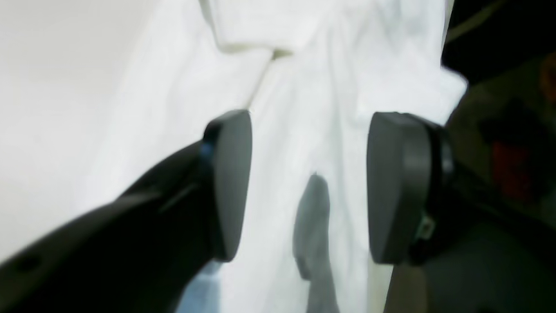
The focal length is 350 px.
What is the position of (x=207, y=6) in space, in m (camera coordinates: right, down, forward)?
(-0.037, -0.081, 0.196)

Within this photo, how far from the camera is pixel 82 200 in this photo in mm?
162

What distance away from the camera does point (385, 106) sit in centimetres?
23.1

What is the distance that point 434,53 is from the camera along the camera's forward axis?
0.255m

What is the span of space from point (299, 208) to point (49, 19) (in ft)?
0.485

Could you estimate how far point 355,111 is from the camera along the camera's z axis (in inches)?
8.67

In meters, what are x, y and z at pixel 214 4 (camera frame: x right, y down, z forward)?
(-0.032, -0.079, 0.188)

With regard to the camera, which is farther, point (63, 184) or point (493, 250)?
point (63, 184)

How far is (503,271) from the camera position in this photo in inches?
2.38

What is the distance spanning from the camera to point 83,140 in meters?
0.166

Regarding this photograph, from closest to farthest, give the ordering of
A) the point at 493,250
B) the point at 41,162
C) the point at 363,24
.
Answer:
1. the point at 493,250
2. the point at 41,162
3. the point at 363,24

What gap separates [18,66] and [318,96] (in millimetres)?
141

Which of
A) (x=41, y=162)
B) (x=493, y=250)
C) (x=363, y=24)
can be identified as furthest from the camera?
(x=363, y=24)

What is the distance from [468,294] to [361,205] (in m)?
0.145

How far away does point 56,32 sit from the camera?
16.9cm

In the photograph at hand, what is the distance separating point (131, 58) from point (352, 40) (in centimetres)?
12.9

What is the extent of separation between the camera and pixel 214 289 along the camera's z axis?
180mm

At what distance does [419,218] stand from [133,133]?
5.54 inches

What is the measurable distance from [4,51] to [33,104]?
0.95 inches

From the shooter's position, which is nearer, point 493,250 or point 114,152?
point 493,250

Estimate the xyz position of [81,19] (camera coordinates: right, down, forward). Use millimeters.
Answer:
(-89, -63, 174)

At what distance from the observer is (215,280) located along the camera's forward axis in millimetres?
181

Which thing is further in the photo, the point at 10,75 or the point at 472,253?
the point at 10,75
